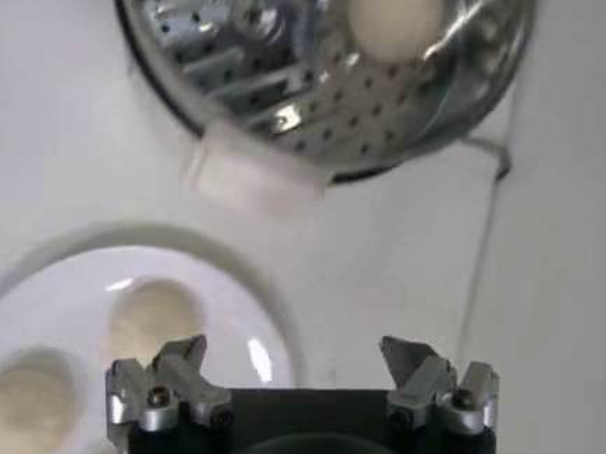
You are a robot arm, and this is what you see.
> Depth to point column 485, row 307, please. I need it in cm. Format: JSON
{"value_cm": 53.8}
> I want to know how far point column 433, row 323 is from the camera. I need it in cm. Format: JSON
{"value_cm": 52.4}
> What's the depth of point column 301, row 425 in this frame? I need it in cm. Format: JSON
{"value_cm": 14.9}
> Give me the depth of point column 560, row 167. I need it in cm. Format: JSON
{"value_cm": 57.7}
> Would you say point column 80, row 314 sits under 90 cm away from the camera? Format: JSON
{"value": true}
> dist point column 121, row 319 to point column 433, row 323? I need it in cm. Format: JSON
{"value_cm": 33.4}
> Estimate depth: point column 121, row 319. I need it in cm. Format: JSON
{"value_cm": 41.8}
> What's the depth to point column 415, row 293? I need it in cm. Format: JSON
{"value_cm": 52.1}
